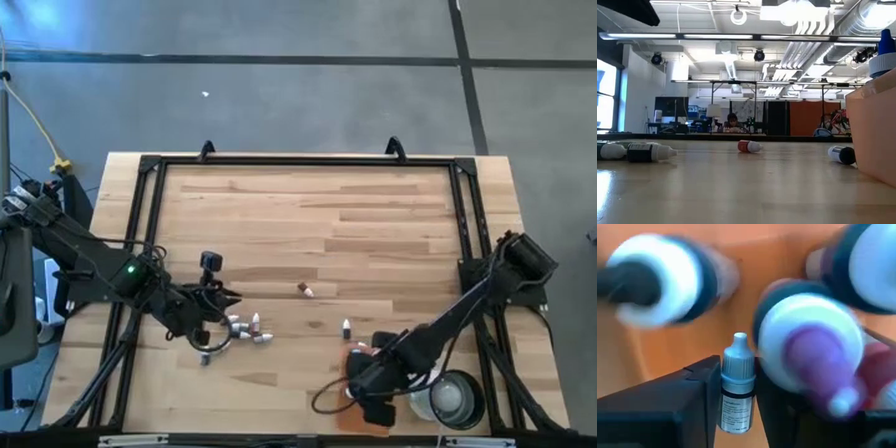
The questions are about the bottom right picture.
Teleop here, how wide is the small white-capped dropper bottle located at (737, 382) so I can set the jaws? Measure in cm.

1.4 cm

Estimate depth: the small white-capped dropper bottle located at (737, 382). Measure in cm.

9.2 cm

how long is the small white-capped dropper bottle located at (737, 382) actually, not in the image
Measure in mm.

46 mm

